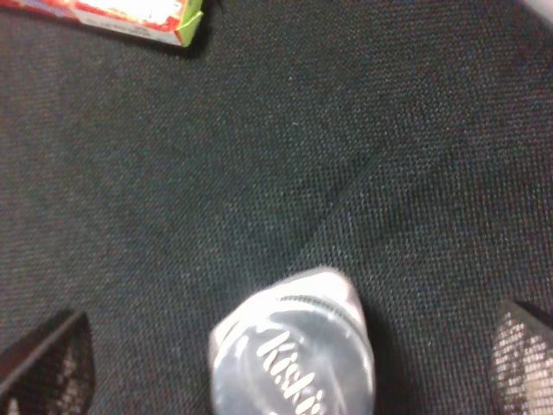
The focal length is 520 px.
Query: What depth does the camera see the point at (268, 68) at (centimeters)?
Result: About 19.4 cm
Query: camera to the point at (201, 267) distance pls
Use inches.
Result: About 7.4 in
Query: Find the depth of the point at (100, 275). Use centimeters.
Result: About 19.0 cm
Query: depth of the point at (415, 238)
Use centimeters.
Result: About 18.7 cm
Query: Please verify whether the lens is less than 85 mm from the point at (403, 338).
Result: No
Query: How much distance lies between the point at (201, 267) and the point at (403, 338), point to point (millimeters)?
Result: About 75 mm
